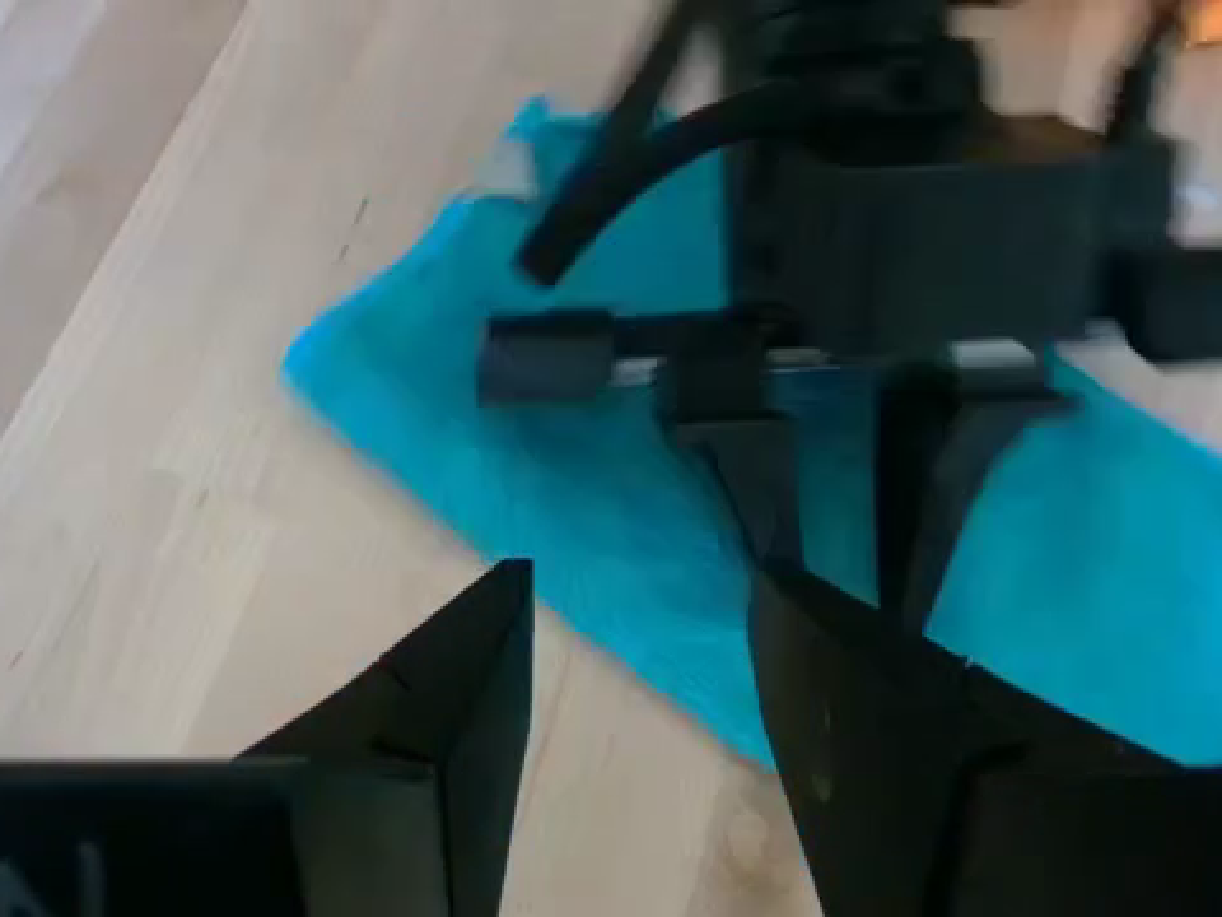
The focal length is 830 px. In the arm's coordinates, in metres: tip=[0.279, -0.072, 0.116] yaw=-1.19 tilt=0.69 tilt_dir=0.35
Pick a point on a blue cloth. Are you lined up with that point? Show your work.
Blue cloth: at (1157, 589)
Spot straight below the gripper: (591, 687)
Offset right in the image ≈ 0.162 m
Offset up in the image ≈ 0.026 m
Image right, in the arm's axes = (cos(yaw), sin(yaw)) = (cos(-1.19), sin(-1.19)) = (0.372, -0.928)
Image up, in the arm's axes = (-sin(yaw), cos(yaw)) = (0.928, 0.372)
Move = offset right × image right + offset up × image up = 0.162 × (0.372, -0.928) + 0.026 × (0.928, 0.372) = (0.084, -0.141) m
Target = tip + move = (0.279, -0.072) + (0.084, -0.141) = (0.363, -0.213) m
Length of the move = √(0.084² + (-0.141)²) = 0.164 m
Lined up (within 0.02 m)? 0.164 ≥ 0.02, so no
